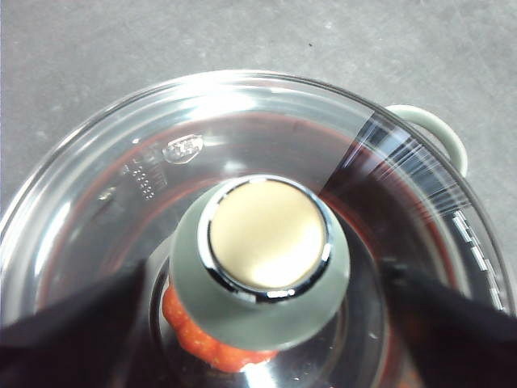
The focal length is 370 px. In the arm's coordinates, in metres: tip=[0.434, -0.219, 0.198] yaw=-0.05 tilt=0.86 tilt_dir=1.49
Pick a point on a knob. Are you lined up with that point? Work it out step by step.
Knob: at (266, 259)
Where the gripper would land if lowered straight down: (264, 268)
Offset right in the picture ≈ 0.000 m
Offset up in the picture ≈ -0.001 m
Picture right, in the arm's axes = (cos(yaw), sin(yaw)) = (cos(-0.05), sin(-0.05)) = (0.999, -0.050)
Picture up, in the arm's axes = (-sin(yaw), cos(yaw)) = (0.050, 0.999)
Move = offset right * picture right + offset up * picture up = 0.000 * (0.999, -0.050) + (-0.001) * (0.050, 0.999) = (0.000, -0.001) m
Target = tip + move = (0.434, -0.219) + (0.000, -0.001) = (0.434, -0.220) m
Distance to move = sqrt(0.000^2 + (-0.001)^2) = 0.001 m
Lined up (within 0.02 m)? 0.001 < 0.02, so yes
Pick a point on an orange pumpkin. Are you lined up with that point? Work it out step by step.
Orange pumpkin: at (206, 346)
Where the gripper would land if lowered straight down: (264, 268)
Offset right in the picture ≈ -0.011 m
Offset up in the picture ≈ -0.034 m
Picture right, in the arm's axes = (cos(yaw), sin(yaw)) = (cos(-0.05), sin(-0.05)) = (0.999, -0.050)
Picture up, in the arm's axes = (-sin(yaw), cos(yaw)) = (0.050, 0.999)
Move = offset right * picture right + offset up * picture up = -0.011 * (0.999, -0.050) + (-0.034) * (0.050, 0.999) = (-0.013, -0.033) m
Target = tip + move = (0.434, -0.219) + (-0.013, -0.033) = (0.421, -0.252) m
Distance to move = sqrt((-0.013)^2 + (-0.033)^2) = 0.035 m
Lined up (within 0.02 m)? 0.035 >= 0.02, so no
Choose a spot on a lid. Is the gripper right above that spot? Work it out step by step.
Lid: at (122, 178)
Where the gripper would land if lowered straight down: (264, 268)
Offset right in the picture ≈ -0.076 m
Offset up in the picture ≈ 0.064 m
Picture right, in the arm's axes = (cos(yaw), sin(yaw)) = (cos(-0.05), sin(-0.05)) = (0.999, -0.050)
Picture up, in the arm's axes = (-sin(yaw), cos(yaw)) = (0.050, 0.999)
Move = offset right * picture right + offset up * picture up = -0.076 * (0.999, -0.050) + 0.064 * (0.050, 0.999) = (-0.073, 0.068) m
Target = tip + move = (0.434, -0.219) + (-0.073, 0.068) = (0.361, -0.151) m
Distance to move = sqrt((-0.073)^2 + 0.068^2) = 0.100 m
Lined up (within 0.02 m)? 0.100 >= 0.02, so no
